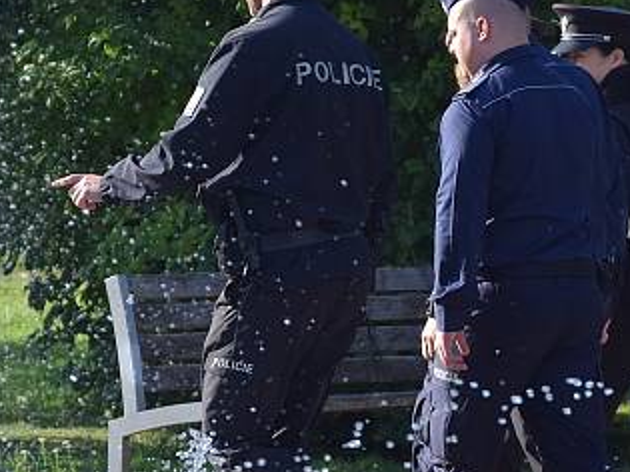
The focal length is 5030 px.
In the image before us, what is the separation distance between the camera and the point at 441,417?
39.7 ft

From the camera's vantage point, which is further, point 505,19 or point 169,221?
point 169,221

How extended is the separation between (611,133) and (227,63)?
995 millimetres

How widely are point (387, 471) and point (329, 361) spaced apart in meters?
7.79

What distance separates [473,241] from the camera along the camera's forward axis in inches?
463

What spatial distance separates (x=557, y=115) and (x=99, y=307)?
1042cm

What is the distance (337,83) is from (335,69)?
1.7 inches

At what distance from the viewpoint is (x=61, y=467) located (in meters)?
20.6

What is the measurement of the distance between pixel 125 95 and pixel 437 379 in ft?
29.1

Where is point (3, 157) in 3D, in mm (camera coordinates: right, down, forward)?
(-1373, -348, 22093)

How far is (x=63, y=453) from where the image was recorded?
71.0 feet

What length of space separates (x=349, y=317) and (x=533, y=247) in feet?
3.23

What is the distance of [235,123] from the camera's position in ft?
41.2

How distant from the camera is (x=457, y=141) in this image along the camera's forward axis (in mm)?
11911

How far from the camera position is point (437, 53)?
20.9 metres

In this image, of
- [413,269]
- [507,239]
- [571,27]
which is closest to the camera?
[507,239]

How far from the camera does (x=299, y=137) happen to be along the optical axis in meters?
12.7

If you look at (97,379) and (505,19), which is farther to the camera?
(97,379)

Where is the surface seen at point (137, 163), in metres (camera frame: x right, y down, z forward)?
(-0.45, -0.19, 12.76)

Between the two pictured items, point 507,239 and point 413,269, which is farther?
point 413,269

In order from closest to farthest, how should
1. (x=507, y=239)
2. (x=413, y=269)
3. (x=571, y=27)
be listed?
(x=507, y=239)
(x=571, y=27)
(x=413, y=269)

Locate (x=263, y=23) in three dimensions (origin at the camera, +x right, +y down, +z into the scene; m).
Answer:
(-0.13, -0.54, 12.77)

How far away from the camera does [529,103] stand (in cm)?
1201
